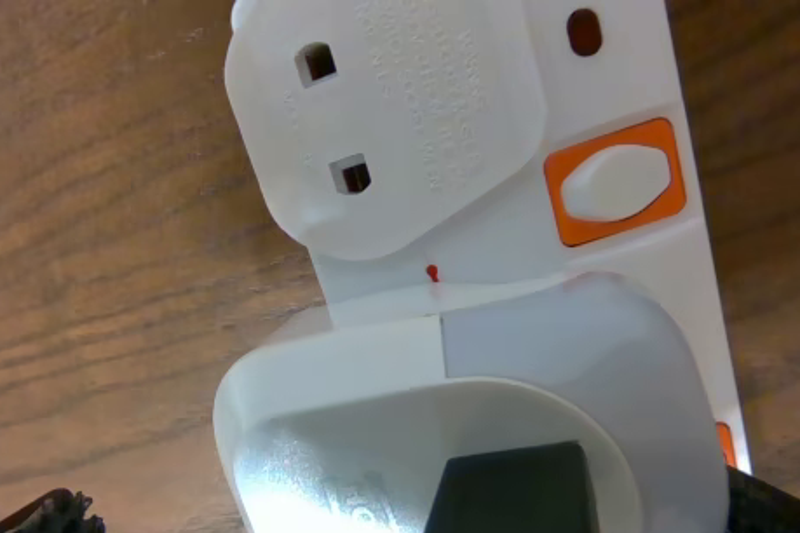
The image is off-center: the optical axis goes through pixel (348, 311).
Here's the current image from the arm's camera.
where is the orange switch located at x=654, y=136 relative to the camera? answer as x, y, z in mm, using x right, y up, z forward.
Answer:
48, 28, 89
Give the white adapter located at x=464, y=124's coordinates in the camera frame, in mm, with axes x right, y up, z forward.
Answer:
18, 29, 88
